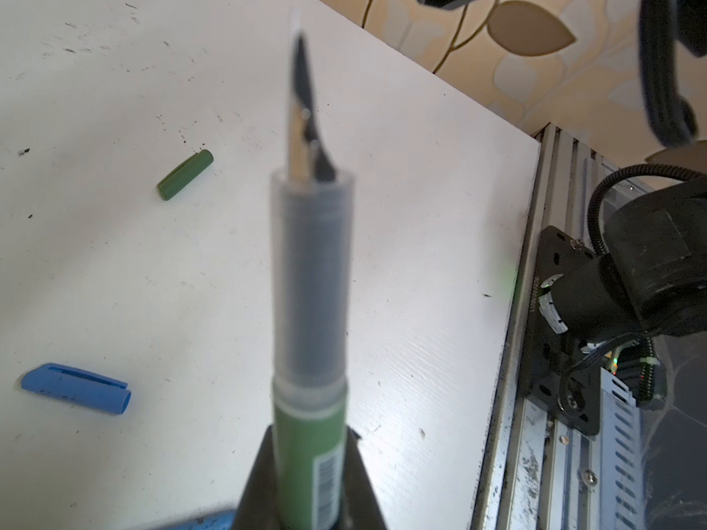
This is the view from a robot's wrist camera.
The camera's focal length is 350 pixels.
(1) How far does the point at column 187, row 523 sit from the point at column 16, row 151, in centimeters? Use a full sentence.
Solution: The point at column 16, row 151 and the point at column 187, row 523 sit about 28.2 centimeters from each other.
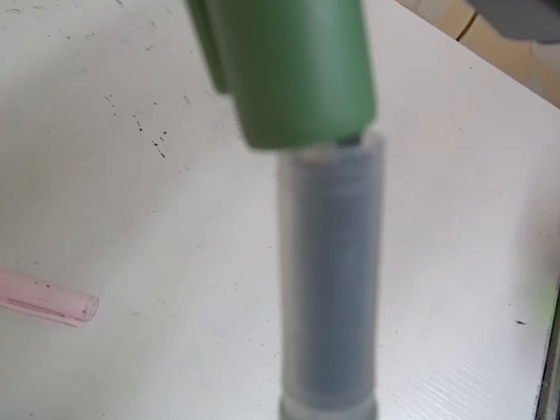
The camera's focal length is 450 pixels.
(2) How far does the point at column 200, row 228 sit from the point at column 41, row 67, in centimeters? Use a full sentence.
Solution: The point at column 41, row 67 and the point at column 200, row 228 sit about 16.8 centimeters from each other.
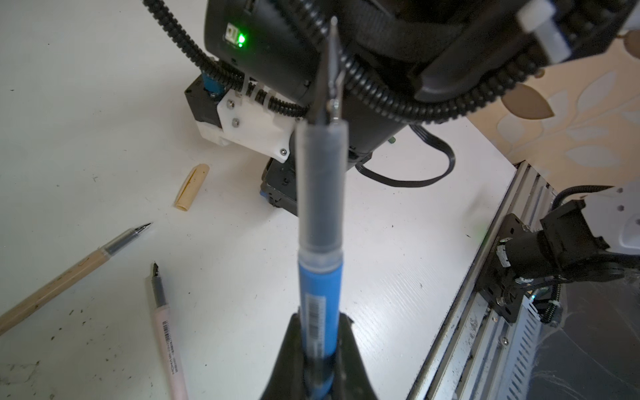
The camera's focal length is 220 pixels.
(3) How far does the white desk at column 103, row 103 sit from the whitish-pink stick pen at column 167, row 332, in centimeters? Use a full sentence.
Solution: The whitish-pink stick pen at column 167, row 332 and the white desk at column 103, row 103 sit about 26.8 centimeters from each other.
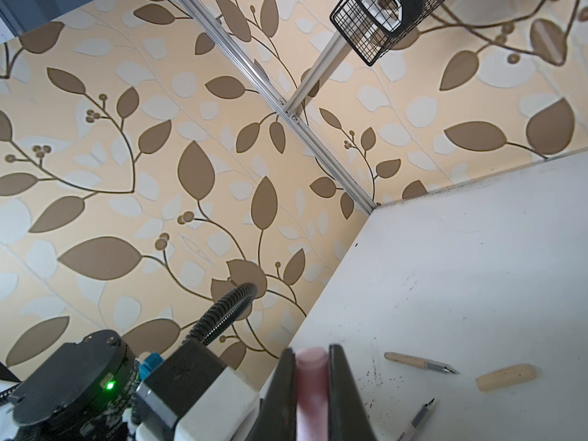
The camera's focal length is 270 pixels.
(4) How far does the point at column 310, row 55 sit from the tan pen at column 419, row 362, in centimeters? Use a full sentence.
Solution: The tan pen at column 419, row 362 and the point at column 310, row 55 sit about 66.3 centimeters from each other.
